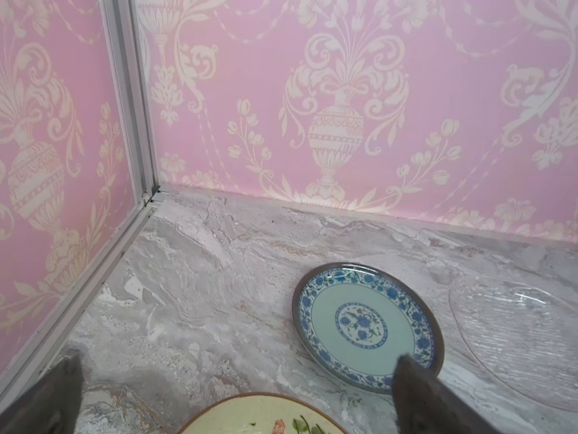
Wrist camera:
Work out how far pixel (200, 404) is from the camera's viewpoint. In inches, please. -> ~11.4 in
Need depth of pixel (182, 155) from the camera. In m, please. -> ~0.543 m
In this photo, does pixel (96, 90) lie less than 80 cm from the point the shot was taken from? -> Yes
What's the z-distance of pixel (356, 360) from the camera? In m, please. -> ~0.345 m
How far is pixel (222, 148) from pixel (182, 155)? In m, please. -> ~0.077 m
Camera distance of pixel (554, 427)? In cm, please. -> ~33.2 cm
